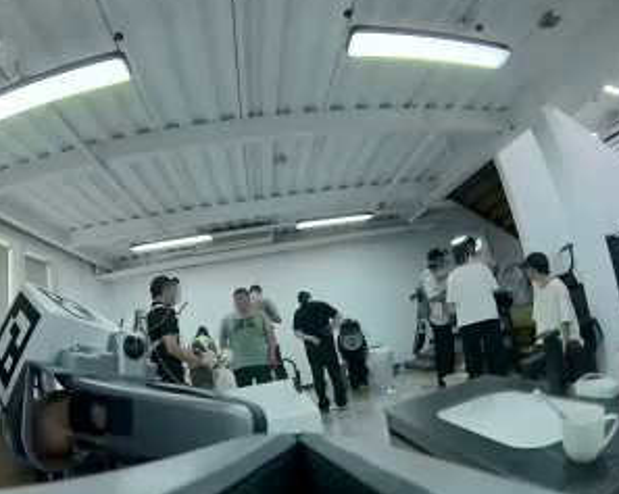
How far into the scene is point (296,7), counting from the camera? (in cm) I'd say 158.6 cm.
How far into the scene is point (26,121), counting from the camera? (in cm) I'd say 176.0 cm.
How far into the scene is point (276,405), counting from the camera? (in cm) I'd say 209.2 cm.
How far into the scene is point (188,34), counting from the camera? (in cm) I'd say 159.6 cm.
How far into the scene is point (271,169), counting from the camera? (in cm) I'd say 341.0 cm.
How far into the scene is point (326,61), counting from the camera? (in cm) I'd say 205.3 cm.
